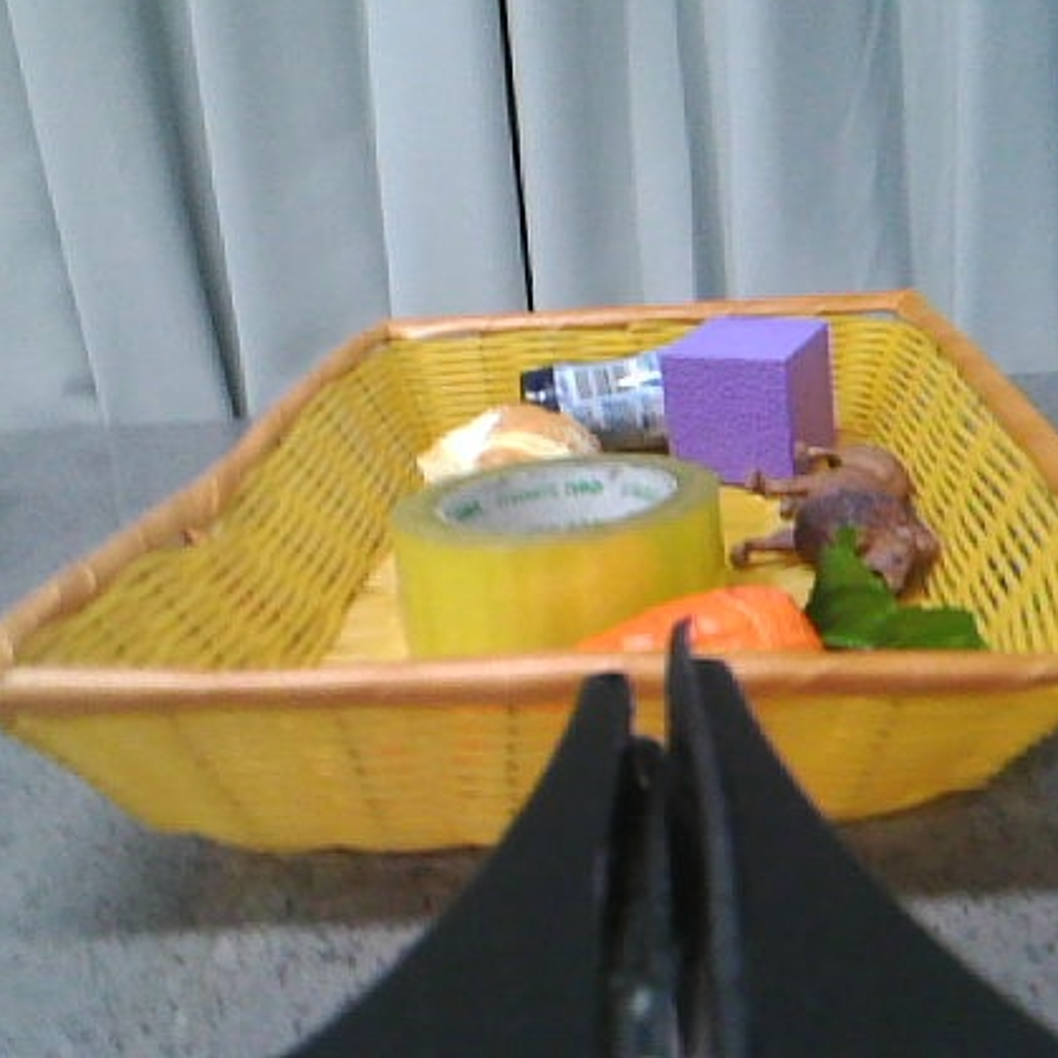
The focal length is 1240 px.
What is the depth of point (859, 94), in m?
0.741
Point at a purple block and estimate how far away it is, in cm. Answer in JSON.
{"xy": [746, 395], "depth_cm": 53.6}
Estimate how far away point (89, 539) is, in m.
0.591
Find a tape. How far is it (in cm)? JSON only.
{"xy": [556, 546], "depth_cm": 36.7}
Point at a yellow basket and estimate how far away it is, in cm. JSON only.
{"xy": [162, 720], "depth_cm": 28.5}
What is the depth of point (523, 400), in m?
0.595
